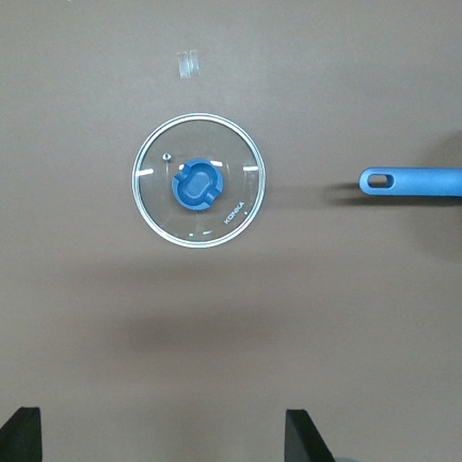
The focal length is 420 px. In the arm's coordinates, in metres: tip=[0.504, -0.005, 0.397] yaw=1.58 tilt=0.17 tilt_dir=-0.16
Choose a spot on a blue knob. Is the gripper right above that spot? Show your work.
Blue knob: pixel (198, 184)
Spot straight below the gripper: (191, 231)
Offset right in the picture ≈ 0.013 m
Offset up in the picture ≈ 0.066 m
Picture right, in the arm's axes = (cos(yaw), sin(yaw)) = (cos(1.58), sin(1.58)) = (-0.009, 1.000)
Picture up, in the arm's axes = (-sin(yaw), cos(yaw)) = (-1.000, -0.009)
Move = offset right * picture right + offset up * picture up = 0.013 * (-0.009, 1.000) + 0.066 * (-1.000, -0.009) = (-0.066, 0.012) m
Target = tip + move = (0.504, -0.005) + (-0.066, 0.012) = (0.438, 0.007) m
Length of the move = sqrt((-0.066)^2 + 0.012^2) = 0.067 m
Lined up (within 0.02 m)? 0.067 >= 0.02, so no
